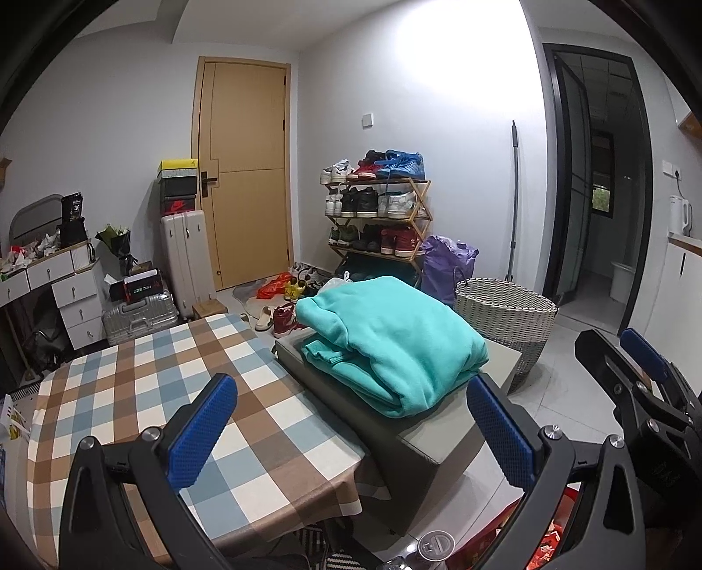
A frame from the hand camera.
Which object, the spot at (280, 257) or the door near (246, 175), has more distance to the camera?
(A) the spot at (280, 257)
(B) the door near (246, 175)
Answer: A
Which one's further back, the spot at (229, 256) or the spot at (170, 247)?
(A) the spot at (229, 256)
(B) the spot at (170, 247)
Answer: A
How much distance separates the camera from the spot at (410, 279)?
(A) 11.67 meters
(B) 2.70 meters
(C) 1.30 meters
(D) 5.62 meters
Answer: C
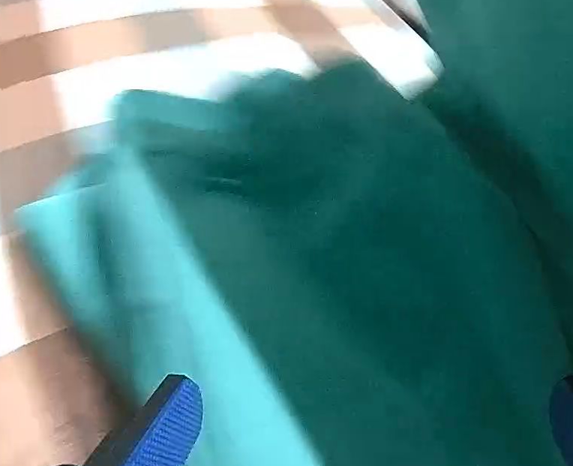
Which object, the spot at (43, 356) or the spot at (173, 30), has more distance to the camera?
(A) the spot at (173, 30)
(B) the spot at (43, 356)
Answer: A
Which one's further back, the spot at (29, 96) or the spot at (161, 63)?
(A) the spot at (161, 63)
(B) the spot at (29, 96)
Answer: A
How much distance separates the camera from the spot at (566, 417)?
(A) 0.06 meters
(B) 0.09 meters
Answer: B
